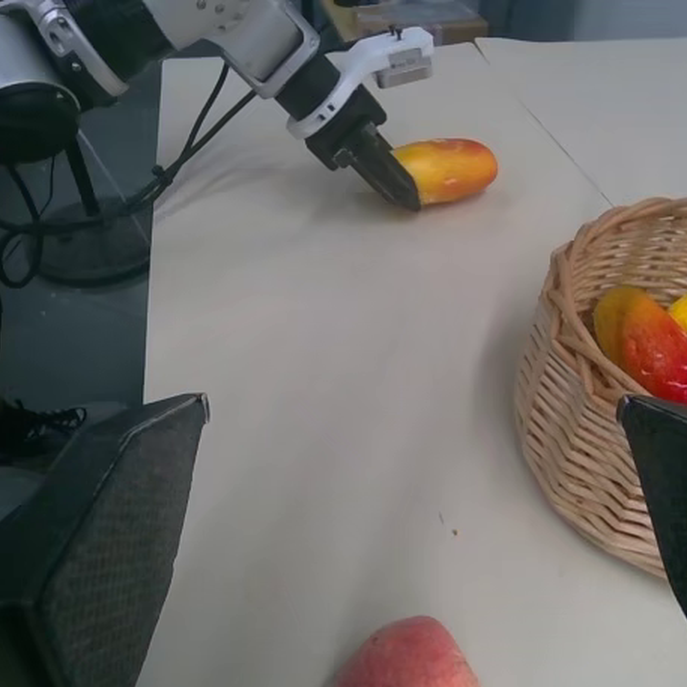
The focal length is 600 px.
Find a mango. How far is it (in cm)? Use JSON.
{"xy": [450, 169], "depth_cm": 45.3}
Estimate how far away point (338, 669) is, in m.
0.236
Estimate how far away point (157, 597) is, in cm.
7.9
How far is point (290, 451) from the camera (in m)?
0.312
